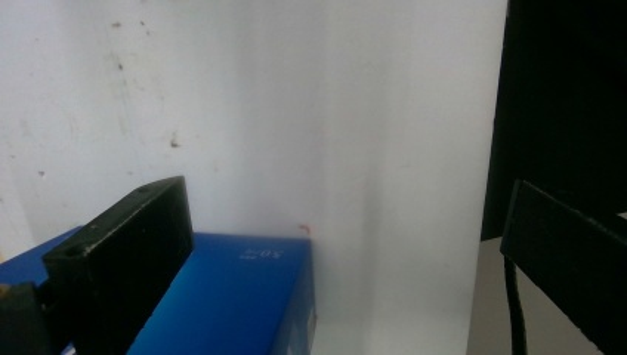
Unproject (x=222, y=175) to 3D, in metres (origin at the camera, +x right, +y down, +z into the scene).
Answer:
(-0.080, -0.002, 0.282)

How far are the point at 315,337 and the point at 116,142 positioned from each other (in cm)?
26.7

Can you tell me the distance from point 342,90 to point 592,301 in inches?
7.90

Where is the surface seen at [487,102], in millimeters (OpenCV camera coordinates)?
(123, -53, 227)

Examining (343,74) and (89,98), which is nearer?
(343,74)

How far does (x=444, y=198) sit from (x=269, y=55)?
6.90 inches

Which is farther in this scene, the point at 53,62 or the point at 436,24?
the point at 53,62

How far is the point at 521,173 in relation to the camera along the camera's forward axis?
31.8 centimetres

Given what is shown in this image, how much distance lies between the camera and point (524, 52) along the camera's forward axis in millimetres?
295

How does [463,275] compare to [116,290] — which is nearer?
[116,290]

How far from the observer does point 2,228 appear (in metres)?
0.35

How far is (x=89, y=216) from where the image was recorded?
0.32 meters

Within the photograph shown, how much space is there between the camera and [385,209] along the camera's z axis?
26.6 centimetres

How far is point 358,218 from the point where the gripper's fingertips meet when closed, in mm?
163

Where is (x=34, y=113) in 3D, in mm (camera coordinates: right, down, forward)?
(-259, -60, 295)

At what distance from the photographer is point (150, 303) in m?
0.08

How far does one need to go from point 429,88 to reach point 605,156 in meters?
0.20

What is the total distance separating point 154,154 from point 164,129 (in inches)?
1.07

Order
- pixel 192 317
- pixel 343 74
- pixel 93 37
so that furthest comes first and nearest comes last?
1. pixel 93 37
2. pixel 343 74
3. pixel 192 317

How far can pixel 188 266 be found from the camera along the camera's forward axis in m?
0.25

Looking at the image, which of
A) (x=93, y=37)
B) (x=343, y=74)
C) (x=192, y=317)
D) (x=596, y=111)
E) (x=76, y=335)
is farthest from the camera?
(x=596, y=111)

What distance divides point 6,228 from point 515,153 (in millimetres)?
542

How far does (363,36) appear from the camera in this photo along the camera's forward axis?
0.745 feet

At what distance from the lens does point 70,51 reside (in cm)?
26.9

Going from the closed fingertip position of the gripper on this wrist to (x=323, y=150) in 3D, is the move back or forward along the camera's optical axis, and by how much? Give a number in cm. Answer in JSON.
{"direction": "forward", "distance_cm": 14.5}

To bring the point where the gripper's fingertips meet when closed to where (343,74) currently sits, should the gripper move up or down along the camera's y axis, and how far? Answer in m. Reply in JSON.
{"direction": "up", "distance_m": 0.084}

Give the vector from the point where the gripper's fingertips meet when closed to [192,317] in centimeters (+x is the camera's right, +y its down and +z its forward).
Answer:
(-8.5, 8.0, 8.7)
